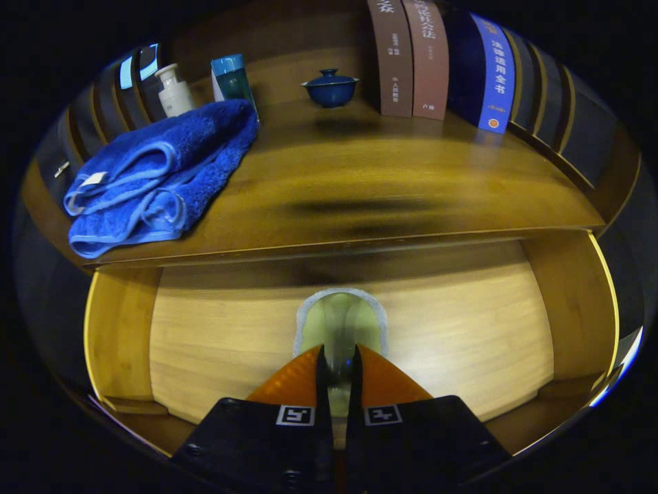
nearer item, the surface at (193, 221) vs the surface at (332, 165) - the surface at (193, 221)
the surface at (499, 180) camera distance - 126 mm
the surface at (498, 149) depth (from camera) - 156 mm
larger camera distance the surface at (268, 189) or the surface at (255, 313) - the surface at (255, 313)
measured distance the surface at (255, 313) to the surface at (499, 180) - 252 mm
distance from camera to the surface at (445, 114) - 215 mm
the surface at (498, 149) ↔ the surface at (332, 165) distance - 173 mm
